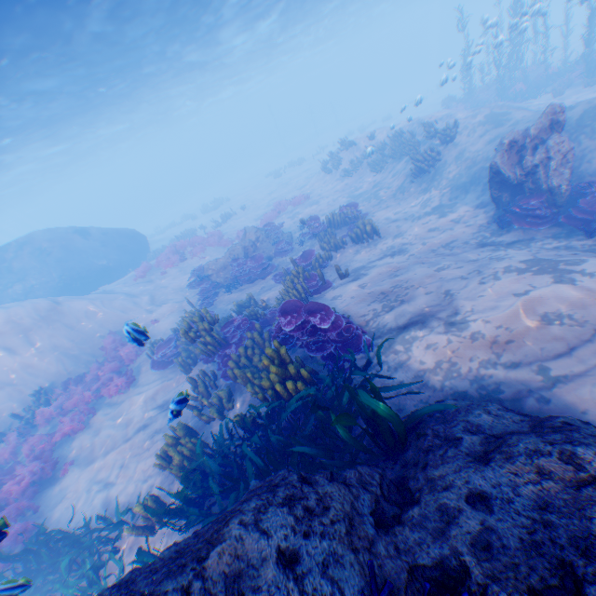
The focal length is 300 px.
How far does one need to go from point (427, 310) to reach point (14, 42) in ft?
63.9

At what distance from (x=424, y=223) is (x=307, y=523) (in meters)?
12.1

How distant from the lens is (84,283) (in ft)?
75.5

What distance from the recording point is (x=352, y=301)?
8.36m

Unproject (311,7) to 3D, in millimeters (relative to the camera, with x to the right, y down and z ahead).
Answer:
(1274, -27363, 28109)

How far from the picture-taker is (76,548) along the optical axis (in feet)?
20.8

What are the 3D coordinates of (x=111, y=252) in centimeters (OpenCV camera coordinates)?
(-1507, -364, 2405)

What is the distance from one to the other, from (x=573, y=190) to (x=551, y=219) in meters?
1.12

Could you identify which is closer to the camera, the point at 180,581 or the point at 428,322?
the point at 180,581

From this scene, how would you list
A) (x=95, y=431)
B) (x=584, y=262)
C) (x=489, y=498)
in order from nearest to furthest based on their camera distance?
(x=489, y=498) → (x=584, y=262) → (x=95, y=431)

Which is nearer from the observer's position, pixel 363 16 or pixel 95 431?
pixel 95 431

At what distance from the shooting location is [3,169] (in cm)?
2928

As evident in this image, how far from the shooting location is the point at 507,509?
7.72ft

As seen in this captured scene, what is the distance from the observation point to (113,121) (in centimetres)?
3206

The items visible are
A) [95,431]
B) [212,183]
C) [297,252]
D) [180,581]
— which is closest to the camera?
[180,581]

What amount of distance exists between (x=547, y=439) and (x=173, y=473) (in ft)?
22.5

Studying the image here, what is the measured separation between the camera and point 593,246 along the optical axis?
7.10m

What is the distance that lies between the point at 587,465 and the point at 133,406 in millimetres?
11747

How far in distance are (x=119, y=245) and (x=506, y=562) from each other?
93.7 ft

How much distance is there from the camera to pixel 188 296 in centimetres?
1677

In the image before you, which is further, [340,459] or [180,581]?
[340,459]

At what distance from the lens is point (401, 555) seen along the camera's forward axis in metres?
2.33

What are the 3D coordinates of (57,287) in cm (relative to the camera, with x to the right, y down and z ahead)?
(-1795, -80, 2222)
